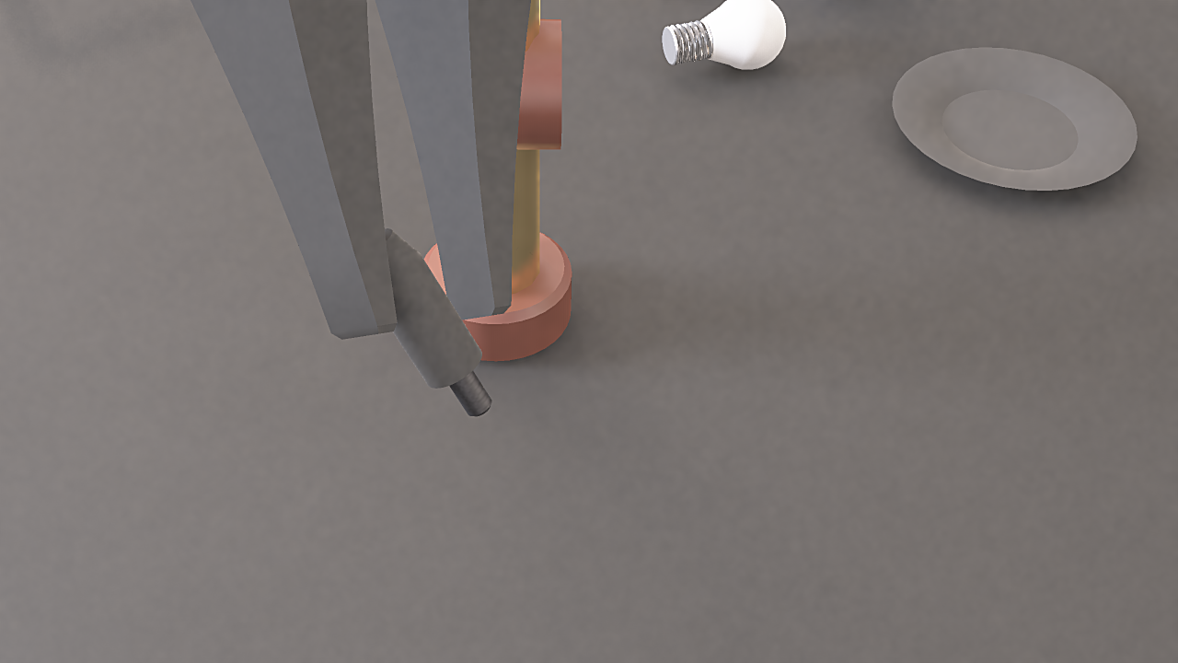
* **the plug seen at (433, 328) z-depth (cm):** 28
* **est. distance the bulb seen at (730, 36) to the plate seen at (1014, 119) (cm):** 19
* **distance camera to the spot at pixel (1126, 117) (cm):** 94
* **estimated depth of the spot at pixel (778, 630) (cm):** 68
* **camera range to the plate seen at (1014, 119) (cm):** 96
* **farther of the bulb seen at (730, 36) and the spot at pixel (570, 538):** bulb seen at (730, 36)
